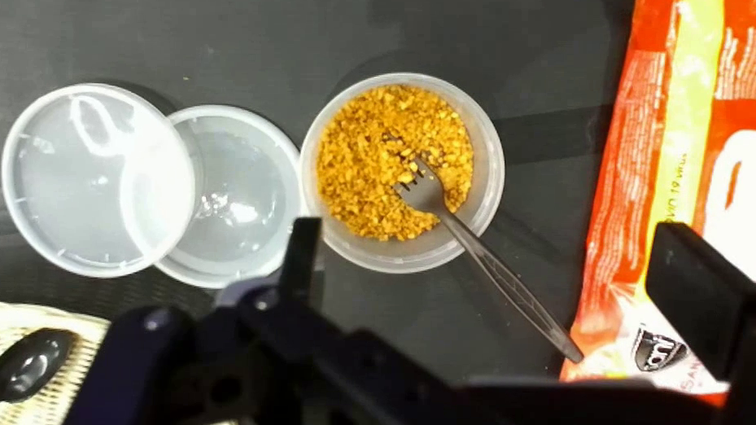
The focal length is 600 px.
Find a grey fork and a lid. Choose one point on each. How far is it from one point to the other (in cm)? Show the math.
Grey fork: pixel (420, 192), depth ≈ 36.9 cm
Lid: pixel (98, 172), depth ≈ 37.1 cm
Offset across the image ≈ 20.0 cm
Depth offset = 37.1 - 36.9 = 0.2 cm
Total distance = √(offset across the image² + depth offset²) = √(20.0² + 0.2²) = 20.0 cm
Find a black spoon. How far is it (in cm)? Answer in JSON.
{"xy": [25, 365], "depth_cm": 38.3}
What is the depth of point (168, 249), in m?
0.367
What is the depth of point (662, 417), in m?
0.088
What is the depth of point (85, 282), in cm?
39.2
